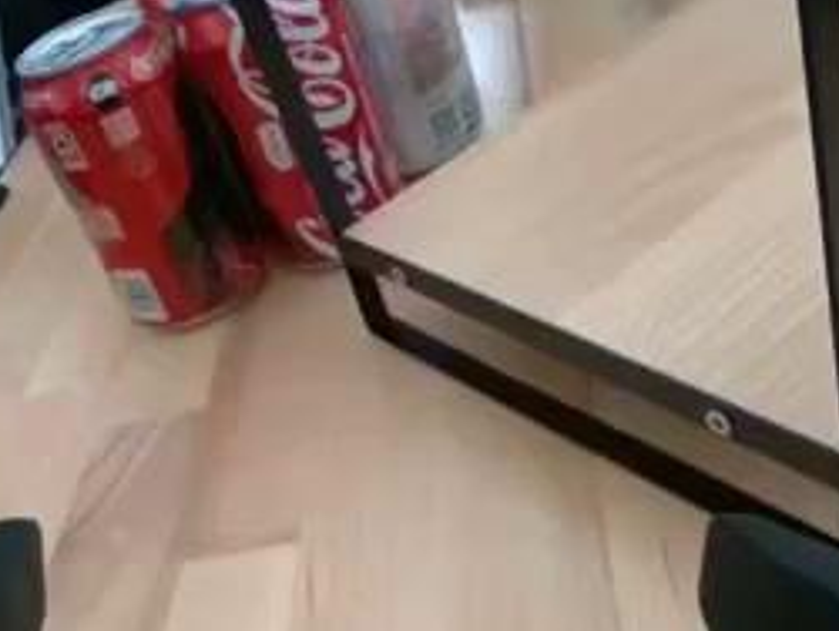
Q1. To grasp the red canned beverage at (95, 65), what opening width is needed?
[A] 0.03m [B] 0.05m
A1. B

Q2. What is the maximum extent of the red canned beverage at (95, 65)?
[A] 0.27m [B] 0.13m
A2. B

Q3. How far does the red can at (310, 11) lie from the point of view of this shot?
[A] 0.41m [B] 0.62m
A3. A

